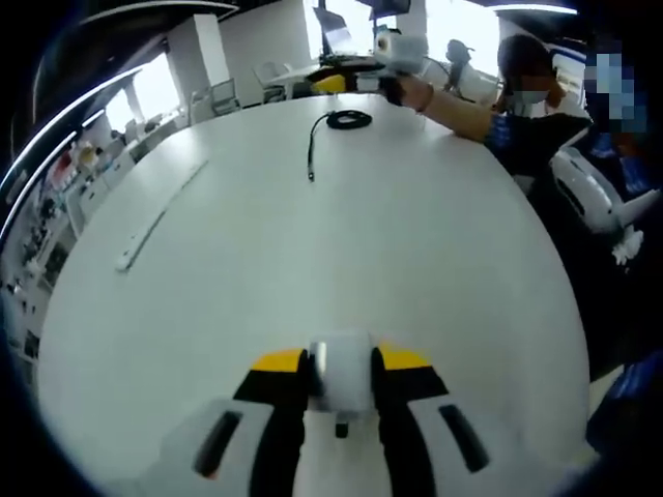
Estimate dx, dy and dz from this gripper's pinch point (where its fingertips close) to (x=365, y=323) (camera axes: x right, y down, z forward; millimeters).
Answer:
(23, 5, 29)

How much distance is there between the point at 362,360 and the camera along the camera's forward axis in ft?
0.337

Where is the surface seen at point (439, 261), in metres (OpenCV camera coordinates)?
(0.091, 0.012, 0.180)

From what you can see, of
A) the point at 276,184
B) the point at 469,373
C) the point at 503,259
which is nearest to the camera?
the point at 469,373

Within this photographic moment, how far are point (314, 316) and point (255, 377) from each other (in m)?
0.085

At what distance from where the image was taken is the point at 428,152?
0.310m

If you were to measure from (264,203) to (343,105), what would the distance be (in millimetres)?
471

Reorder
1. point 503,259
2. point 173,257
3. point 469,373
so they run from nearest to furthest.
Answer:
point 469,373 → point 503,259 → point 173,257

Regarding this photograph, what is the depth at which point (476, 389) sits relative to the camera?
10.6 centimetres

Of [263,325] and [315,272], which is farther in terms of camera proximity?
[315,272]

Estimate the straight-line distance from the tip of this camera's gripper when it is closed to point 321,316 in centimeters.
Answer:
3.7

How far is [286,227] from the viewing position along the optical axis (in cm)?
22.6

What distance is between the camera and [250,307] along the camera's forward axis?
0.170 meters

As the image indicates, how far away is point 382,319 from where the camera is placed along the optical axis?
15.3 cm

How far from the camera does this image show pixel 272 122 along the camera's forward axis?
0.496 metres

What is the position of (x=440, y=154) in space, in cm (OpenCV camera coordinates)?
(16.8, -15.1, 30.3)

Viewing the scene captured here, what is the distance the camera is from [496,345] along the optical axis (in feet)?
0.405

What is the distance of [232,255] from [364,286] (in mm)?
136

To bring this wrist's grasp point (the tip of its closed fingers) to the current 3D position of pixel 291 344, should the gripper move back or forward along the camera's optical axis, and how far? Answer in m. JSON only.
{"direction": "forward", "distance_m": 0.023}

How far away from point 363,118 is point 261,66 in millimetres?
2541

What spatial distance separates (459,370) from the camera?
119 millimetres

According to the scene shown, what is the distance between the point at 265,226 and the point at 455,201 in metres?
0.220

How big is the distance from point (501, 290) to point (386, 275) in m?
0.109

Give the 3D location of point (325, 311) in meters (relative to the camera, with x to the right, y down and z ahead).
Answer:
(-0.008, 0.048, 0.163)

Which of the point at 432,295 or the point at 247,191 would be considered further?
the point at 247,191

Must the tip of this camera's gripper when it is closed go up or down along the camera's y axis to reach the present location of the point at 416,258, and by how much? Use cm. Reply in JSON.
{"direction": "up", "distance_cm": 4.1}
